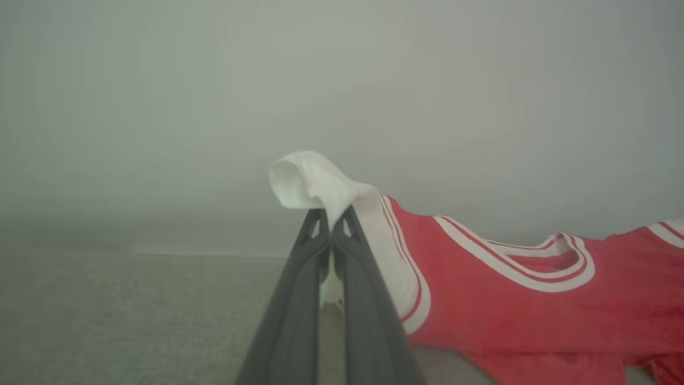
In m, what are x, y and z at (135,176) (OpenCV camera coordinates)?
(-0.237, -0.007, 0.298)

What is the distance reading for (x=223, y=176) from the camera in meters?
0.31

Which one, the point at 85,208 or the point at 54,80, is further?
the point at 85,208

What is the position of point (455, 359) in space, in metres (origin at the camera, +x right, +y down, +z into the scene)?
(0.078, 0.121, 0.174)

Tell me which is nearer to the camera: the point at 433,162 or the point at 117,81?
the point at 117,81

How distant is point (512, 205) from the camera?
37.3 cm

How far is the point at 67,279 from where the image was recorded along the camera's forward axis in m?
0.16

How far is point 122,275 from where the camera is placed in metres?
0.17

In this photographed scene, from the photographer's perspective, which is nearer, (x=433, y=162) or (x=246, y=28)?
(x=246, y=28)

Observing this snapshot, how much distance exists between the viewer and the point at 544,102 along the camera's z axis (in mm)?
278

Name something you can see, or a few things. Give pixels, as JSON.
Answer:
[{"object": "garment", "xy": [513, 310]}]

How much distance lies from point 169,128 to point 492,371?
348 millimetres

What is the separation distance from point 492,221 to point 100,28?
50.5 cm

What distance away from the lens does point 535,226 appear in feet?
1.34

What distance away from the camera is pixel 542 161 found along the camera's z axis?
32.8 centimetres

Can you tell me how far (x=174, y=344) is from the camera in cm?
14.5

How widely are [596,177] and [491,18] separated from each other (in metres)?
0.29

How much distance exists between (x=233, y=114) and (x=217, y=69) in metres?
0.04
